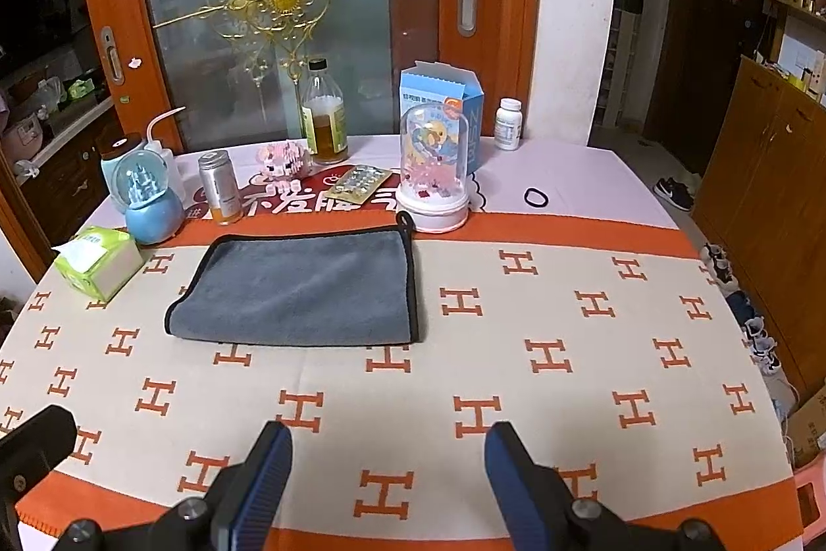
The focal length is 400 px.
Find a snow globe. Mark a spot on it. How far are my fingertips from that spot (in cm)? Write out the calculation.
Where the fingertips would meet: at (391, 435), depth ≈ 12.9 cm
Snow globe: at (432, 193), depth ≈ 53.7 cm
Forward = object depth − fingertip depth = 53.7 − 12.9 = 40.8 cm
Right of the fingertips ≈ 6.0 cm
Down from the fingertips ≈ -21.8 cm
Total distance = √(forward² + right² + down²) = √(40.8² + 6.0² + (-21.8)²) = 46.6 cm
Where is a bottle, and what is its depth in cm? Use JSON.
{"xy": [322, 98], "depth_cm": 61.1}
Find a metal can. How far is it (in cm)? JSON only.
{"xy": [216, 169], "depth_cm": 52.6}
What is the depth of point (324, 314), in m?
0.44
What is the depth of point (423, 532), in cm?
30.5
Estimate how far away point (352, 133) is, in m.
0.85
